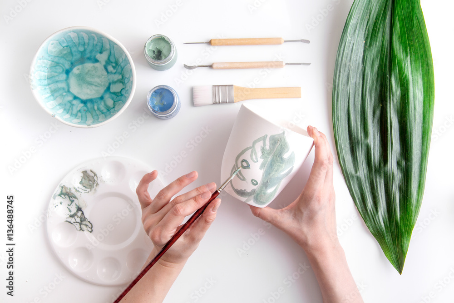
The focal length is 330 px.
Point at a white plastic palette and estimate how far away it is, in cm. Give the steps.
Position in the image: (101, 221)
Endpoints: (97, 283), (104, 159)
Size in pixels = √((104 - 97)² + (283 - 159)²) = 124 px
Actual size ≈ 16.9 cm
Distance = focal length × actual size / size in pixels = 330 × 16.9 / 124 = 45.0 cm
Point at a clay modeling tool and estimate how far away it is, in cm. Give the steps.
Position in the image: (246, 65)
Endpoints: (184, 66), (309, 63)
Size in pixels = √((309 - 184)² + (66 - 63)²) = 125 px
Actual size ≈ 17.2 cm
Distance = focal length × actual size / size in pixels = 330 × 17.2 / 125 = 45.4 cm
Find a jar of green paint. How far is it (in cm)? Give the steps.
Position in the image: (160, 52)
Endpoints: (152, 35), (168, 68)
Size in pixels = √((168 - 152)² + (68 - 35)²) = 37 px
Actual size ≈ 4.9 cm
Distance = focal length × actual size / size in pixels = 330 × 4.9 / 37 = 43.7 cm
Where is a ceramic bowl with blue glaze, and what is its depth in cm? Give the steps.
Position in the image: (82, 77)
Endpoints: (33, 58), (131, 96)
Size in pixels = √((131 - 33)² + (96 - 58)²) = 105 px
Actual size ≈ 13.9 cm
Distance = focal length × actual size / size in pixels = 330 × 13.9 / 105 = 43.7 cm
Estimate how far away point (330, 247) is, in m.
0.43
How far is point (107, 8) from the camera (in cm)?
45.5
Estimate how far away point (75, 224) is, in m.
0.45
